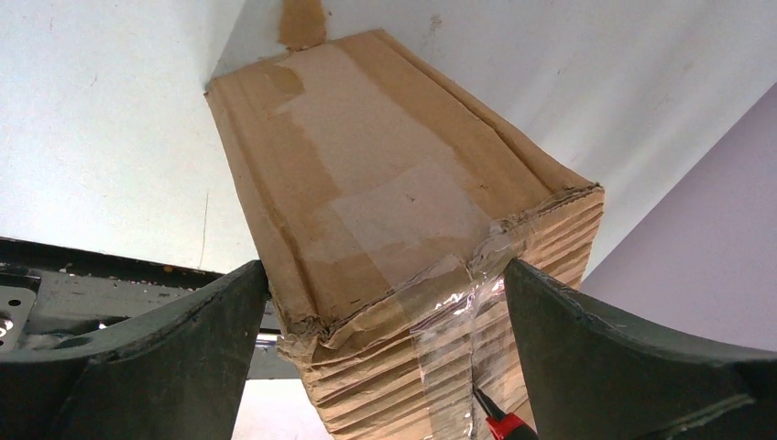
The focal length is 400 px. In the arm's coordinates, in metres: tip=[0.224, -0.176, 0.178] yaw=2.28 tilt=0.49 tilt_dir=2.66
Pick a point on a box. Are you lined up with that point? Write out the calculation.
Box: at (400, 192)
Going straight down, the gripper lands at: (384, 267)
Error right in the picture ≈ 0.016 m
Error up in the picture ≈ 0.019 m
Picture right, in the arm's axes = (cos(yaw), sin(yaw)) = (cos(2.28), sin(2.28)) = (-0.651, 0.759)
Picture up, in the arm's axes = (-sin(yaw), cos(yaw)) = (-0.759, -0.651)
Move = error right · picture right + error up · picture up = 0.016 · (-0.651, 0.759) + 0.019 · (-0.759, -0.651) = (-0.025, 0.000) m
Target = tip + move = (0.224, -0.176) + (-0.025, 0.000) = (0.199, -0.176) m
Distance to move = √((-0.025)² + 0.000²) = 0.025 m
Lined up (within 0.02 m)? 0.025 ≥ 0.02, so no
